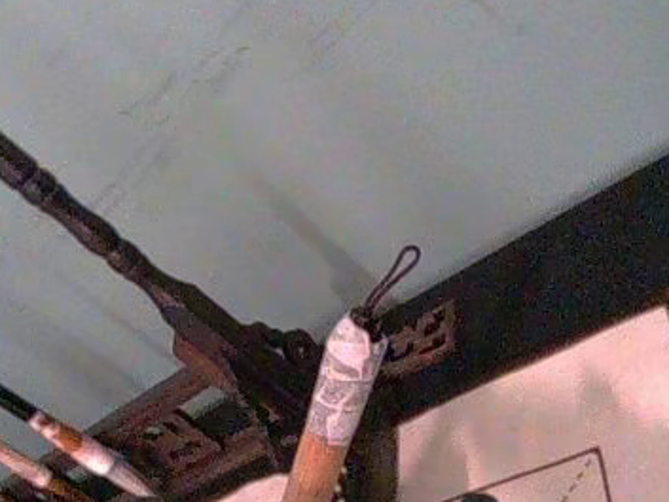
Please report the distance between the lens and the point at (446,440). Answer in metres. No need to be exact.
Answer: 0.34 metres
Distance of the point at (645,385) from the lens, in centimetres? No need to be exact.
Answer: 28 centimetres
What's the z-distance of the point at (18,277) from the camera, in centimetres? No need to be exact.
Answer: 47 centimetres
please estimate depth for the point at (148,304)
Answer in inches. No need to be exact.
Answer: 19 inches
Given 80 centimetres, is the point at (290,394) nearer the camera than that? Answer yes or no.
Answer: yes
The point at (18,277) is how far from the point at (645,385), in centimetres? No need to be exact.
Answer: 37 centimetres
